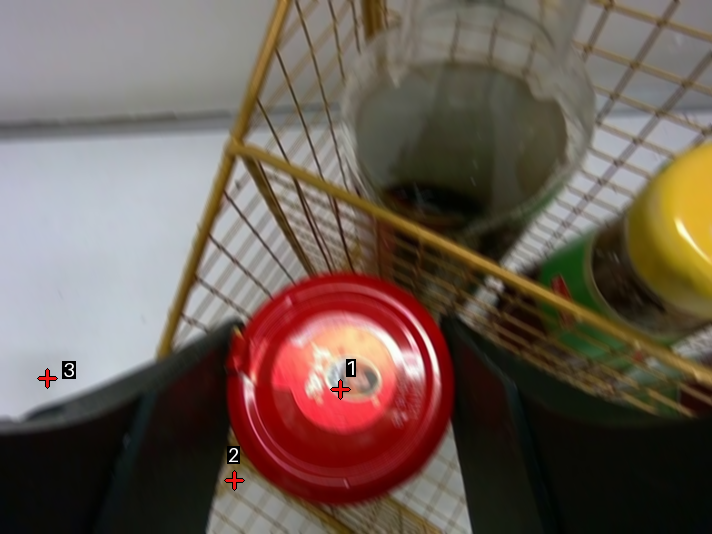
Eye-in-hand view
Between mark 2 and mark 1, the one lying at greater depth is mark 2.
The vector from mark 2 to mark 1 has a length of 8.0 in.
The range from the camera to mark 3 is 12.4 in.
